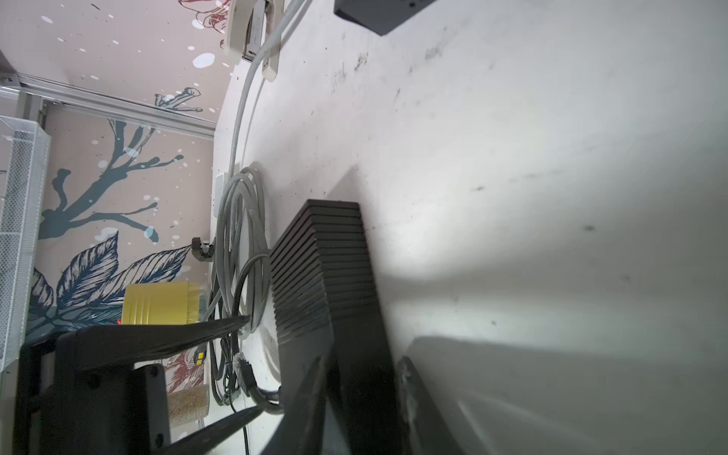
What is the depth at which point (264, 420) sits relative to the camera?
9.28 inches

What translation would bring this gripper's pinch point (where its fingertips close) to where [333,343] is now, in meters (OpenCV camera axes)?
(-0.010, -0.009, 0.000)

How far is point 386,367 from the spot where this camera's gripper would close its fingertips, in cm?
1.1

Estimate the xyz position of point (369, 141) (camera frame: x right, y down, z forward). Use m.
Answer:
(0.003, -0.037, 0.124)

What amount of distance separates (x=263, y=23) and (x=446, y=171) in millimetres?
266

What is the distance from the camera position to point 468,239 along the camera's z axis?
3.13 inches

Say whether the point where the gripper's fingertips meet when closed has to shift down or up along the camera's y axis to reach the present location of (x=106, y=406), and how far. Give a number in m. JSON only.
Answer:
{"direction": "down", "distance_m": 0.045}

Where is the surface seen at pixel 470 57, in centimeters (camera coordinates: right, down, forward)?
(3.4, -5.0, 8.1)

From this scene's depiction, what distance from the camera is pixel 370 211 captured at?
0.120m

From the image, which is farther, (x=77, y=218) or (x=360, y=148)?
(x=77, y=218)

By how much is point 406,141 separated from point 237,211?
1.004 ft

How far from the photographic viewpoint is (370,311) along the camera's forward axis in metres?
0.105

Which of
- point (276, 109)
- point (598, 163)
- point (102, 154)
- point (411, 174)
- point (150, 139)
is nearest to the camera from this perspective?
point (598, 163)

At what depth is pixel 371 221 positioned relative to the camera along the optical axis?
0.119 metres

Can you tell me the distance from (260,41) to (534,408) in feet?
1.043

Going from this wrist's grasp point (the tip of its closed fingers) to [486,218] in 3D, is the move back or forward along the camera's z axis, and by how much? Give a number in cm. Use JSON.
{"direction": "back", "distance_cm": 1.9}

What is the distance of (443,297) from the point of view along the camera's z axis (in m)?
0.086

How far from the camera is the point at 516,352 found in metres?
0.067

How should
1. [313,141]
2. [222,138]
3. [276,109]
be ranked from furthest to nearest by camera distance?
[222,138] > [276,109] > [313,141]

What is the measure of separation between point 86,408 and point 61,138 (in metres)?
0.798

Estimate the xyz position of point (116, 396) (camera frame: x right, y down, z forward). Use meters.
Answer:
(-0.144, 0.095, 0.149)

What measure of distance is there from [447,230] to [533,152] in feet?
0.105

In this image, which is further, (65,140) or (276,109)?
(65,140)

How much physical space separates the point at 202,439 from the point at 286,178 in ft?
0.549

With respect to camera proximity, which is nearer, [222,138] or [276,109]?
[276,109]

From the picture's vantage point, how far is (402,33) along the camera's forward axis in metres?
0.109

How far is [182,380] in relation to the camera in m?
0.688
